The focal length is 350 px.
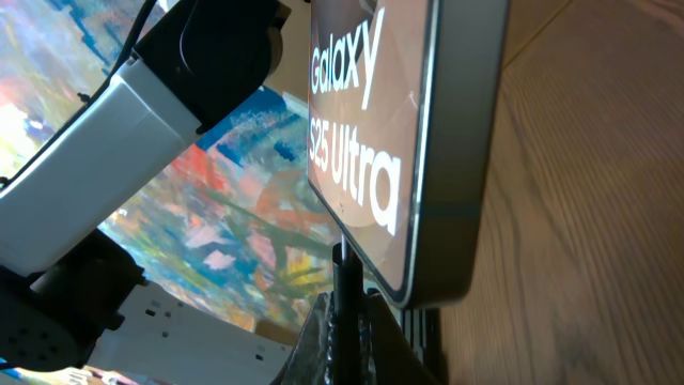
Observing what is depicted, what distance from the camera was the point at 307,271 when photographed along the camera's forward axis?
126.4cm

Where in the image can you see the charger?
(344,283)

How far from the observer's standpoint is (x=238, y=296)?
1.490 meters

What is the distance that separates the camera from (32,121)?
95.1 centimetres

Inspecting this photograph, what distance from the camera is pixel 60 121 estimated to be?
928mm

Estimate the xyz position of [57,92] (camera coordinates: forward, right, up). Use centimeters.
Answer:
(86.4, -70.9, 24.7)

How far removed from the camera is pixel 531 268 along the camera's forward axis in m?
0.381

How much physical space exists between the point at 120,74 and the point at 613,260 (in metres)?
0.403

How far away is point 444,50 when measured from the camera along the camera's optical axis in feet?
0.118

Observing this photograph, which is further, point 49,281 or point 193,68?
point 49,281

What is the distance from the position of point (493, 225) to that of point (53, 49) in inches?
38.77

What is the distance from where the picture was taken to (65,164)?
0.212m

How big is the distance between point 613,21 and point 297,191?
75.8cm

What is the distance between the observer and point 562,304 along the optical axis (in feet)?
1.080

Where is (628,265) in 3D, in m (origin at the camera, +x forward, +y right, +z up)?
(0.292, 0.247, -0.064)

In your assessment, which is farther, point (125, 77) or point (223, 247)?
point (223, 247)

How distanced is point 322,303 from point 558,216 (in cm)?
38.2

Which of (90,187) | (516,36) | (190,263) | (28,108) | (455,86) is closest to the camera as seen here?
(455,86)
